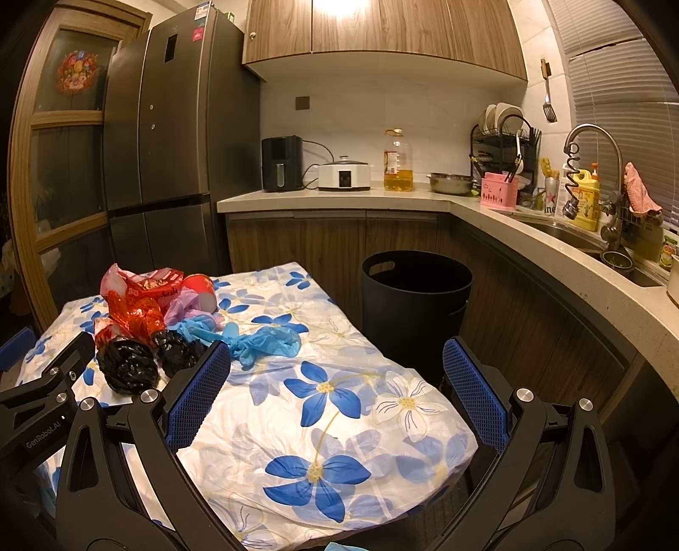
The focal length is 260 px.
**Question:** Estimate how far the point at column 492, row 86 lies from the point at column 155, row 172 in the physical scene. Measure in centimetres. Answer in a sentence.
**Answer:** The 3D distance between the point at column 155, row 172 and the point at column 492, row 86 comes to 189.3 centimeters.

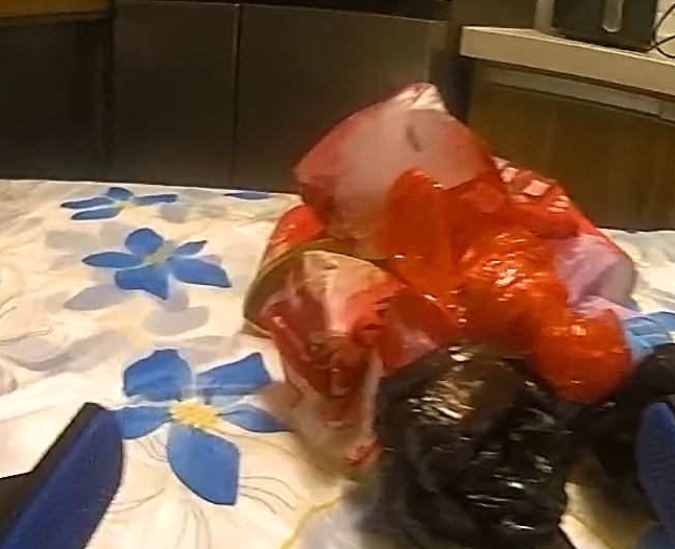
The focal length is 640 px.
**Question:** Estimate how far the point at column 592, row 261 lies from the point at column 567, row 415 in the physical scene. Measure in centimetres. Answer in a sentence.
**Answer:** The 3D distance between the point at column 567, row 415 and the point at column 592, row 261 comes to 11.8 centimeters.

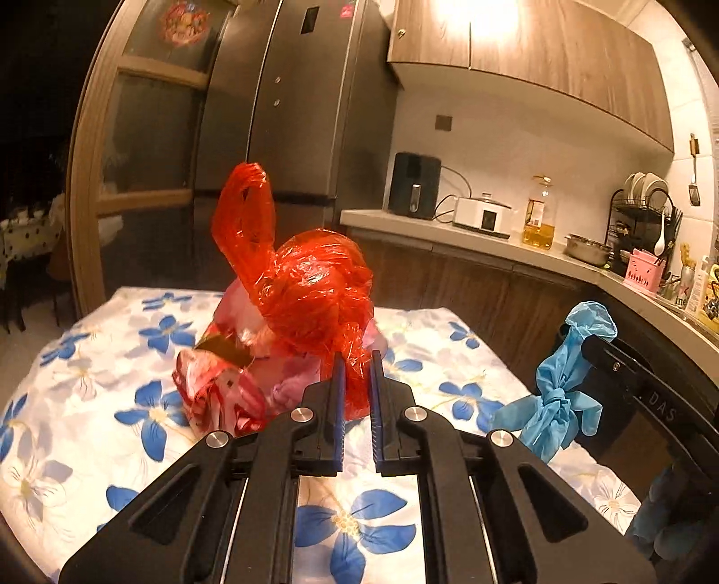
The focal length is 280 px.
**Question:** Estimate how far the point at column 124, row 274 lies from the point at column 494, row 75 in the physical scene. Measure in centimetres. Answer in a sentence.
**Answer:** The 3D distance between the point at column 494, row 75 and the point at column 124, row 274 comes to 181.1 centimeters.

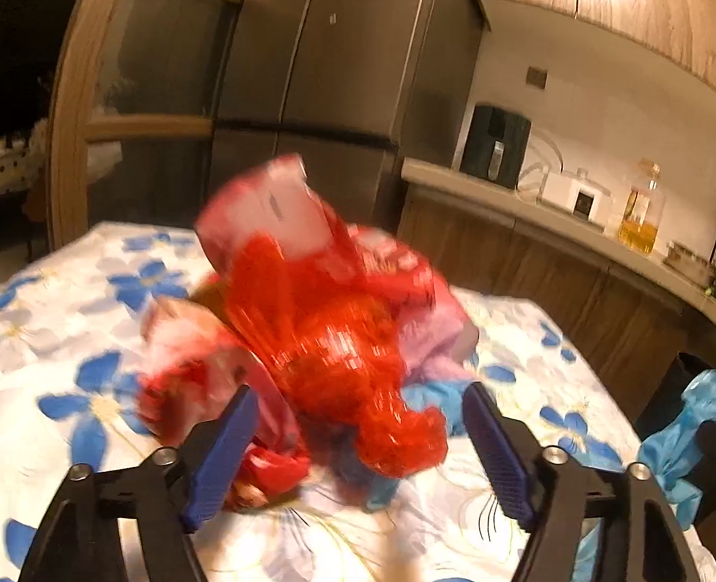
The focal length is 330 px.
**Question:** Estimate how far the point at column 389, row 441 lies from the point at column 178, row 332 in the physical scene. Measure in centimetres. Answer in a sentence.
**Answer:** The 3D distance between the point at column 178, row 332 and the point at column 389, row 441 comes to 10.0 centimeters.

